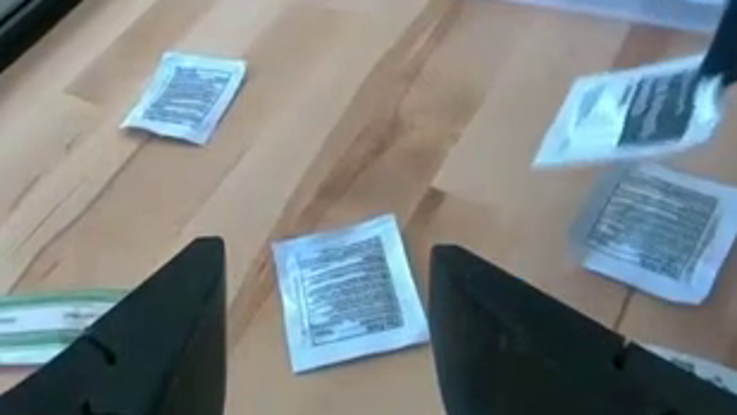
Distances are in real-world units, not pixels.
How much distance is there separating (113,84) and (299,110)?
0.113 metres

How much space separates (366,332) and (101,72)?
0.230m

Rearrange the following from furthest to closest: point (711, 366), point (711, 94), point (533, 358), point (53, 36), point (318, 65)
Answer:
point (53, 36), point (318, 65), point (711, 366), point (711, 94), point (533, 358)

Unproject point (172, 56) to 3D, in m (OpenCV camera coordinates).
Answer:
(-0.109, -0.084, 0.413)

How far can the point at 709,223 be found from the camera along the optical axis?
0.300m

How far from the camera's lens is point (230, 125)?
37.4cm

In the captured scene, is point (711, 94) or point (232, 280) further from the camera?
point (232, 280)

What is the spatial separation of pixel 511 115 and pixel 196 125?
0.149 meters

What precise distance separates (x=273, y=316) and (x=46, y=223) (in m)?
0.129

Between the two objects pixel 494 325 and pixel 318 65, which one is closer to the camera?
pixel 494 325

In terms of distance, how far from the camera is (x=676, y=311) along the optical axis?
0.282m

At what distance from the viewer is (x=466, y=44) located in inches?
15.17

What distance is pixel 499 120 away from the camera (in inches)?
13.80

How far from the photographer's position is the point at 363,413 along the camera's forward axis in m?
0.273

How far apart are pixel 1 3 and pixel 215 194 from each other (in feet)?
6.771

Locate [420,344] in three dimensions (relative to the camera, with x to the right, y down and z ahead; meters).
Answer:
(0.017, 0.048, 0.287)

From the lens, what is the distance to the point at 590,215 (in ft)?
1.018

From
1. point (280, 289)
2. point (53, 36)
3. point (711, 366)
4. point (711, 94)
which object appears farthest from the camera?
point (53, 36)

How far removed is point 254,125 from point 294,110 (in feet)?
0.069

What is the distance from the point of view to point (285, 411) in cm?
27.7

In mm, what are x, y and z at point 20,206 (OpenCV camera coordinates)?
(-170, 0, 360)

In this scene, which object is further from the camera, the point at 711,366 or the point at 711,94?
the point at 711,366

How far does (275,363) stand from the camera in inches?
11.38
